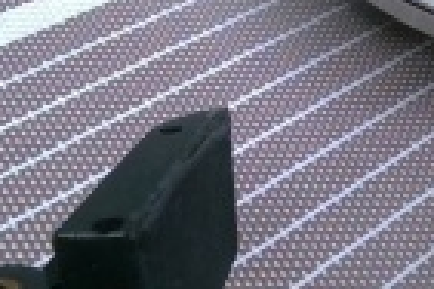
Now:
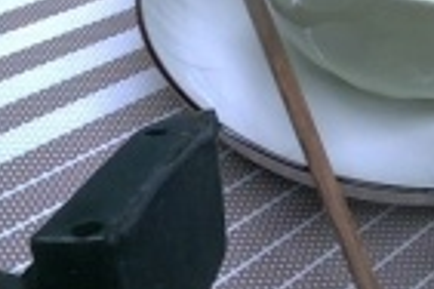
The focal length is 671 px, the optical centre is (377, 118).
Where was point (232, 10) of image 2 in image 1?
out of view
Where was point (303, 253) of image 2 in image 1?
[431, 115]
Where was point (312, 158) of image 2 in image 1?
out of view
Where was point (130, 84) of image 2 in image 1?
out of view
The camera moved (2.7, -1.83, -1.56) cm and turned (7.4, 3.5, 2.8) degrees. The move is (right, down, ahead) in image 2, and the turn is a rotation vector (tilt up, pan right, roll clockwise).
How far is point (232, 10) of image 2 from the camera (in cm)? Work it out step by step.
Same point in image 1: out of view, so can't triangulate
Estimated depth: about 26.2 cm
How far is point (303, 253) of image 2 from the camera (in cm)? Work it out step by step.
Same point in image 1: (431, 115)
Lens distortion: small
Without the rotation = (431, 115) rotated by (-7.4, -3.5, -2.8) degrees = (392, 200)
Disparity in x = 392 - 303 = 89 px
Pixels from centre = 392 - 377 = 15 px
Depth = (focal length * move right - pixels from centre * move ahead) / disparity = (671 * 2.7 - 15 * (-1.56)) / 89 = (1811.7 - (-23.4)) / 89 = 1835.1 / 89 = 20.6 cm
